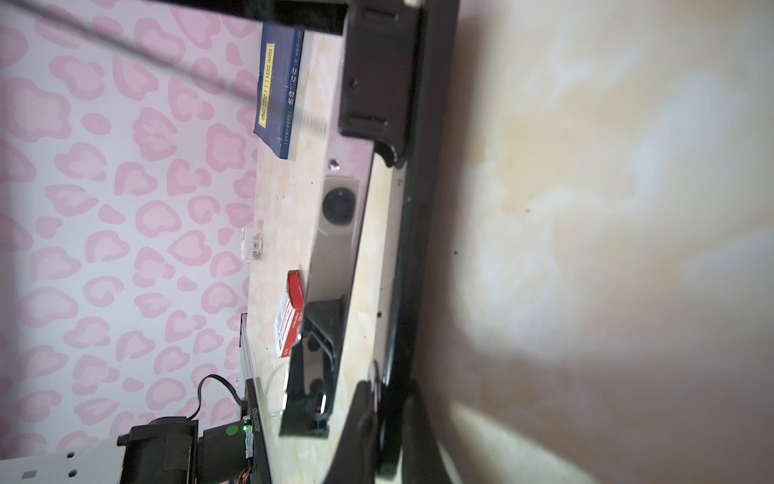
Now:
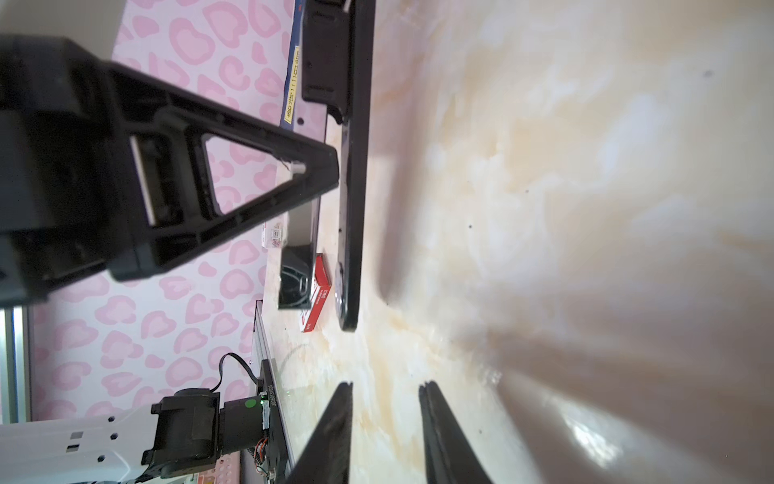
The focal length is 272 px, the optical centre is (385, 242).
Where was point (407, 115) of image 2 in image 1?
hidden
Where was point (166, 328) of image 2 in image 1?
[144, 348]
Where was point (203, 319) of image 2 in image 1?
[185, 336]
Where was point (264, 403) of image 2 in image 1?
[247, 429]
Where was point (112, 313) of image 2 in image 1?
[83, 336]
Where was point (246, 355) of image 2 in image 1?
[232, 372]
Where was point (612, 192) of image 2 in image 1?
[655, 218]
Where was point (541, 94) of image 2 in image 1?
[541, 81]
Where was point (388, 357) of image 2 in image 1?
hidden
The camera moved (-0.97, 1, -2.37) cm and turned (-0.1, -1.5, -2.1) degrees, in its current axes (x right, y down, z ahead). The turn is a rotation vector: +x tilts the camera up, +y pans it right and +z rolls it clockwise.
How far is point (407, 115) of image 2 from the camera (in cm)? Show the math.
Same point in image 1: hidden, so can't triangulate
Depth: about 15.8 cm
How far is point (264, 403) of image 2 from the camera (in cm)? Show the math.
Same point in image 1: (247, 429)
Lens distortion: small, but non-square pixels can throw off triangulation
Depth: about 40.1 cm
